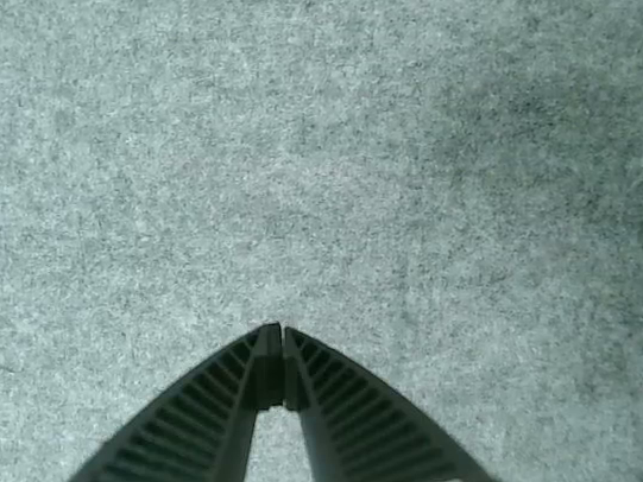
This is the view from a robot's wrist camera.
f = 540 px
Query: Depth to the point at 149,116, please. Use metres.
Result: 0.28m, roughly.
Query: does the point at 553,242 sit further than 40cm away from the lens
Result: no
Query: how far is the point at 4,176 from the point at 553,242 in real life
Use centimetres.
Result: 29cm
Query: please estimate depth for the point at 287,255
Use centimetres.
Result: Roughly 27cm from the viewpoint.
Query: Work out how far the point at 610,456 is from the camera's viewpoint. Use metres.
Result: 0.25m.
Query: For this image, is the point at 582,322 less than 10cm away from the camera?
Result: no
